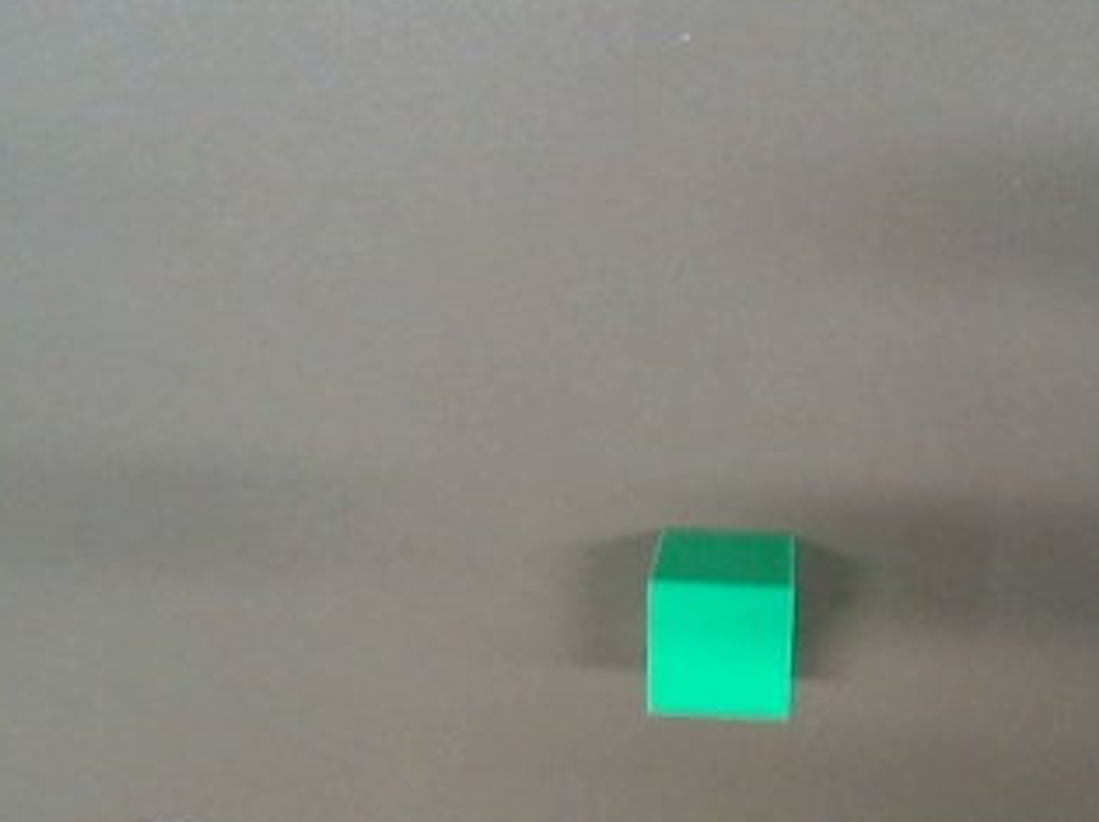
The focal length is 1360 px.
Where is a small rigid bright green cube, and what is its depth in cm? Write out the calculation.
Location: (726, 585)
Opposite edges: (721, 533), (721, 718)
Apparent size = 718 − 533 = 185 px
Physical size ≈ 4.5 cm
Distance from the camera = focal length × physical size ÷ apparent size = 1360 × 4.5 ÷ 185 = 33.1 cm
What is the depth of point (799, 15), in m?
0.309
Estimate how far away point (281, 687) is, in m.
0.365
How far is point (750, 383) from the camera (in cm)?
33.5
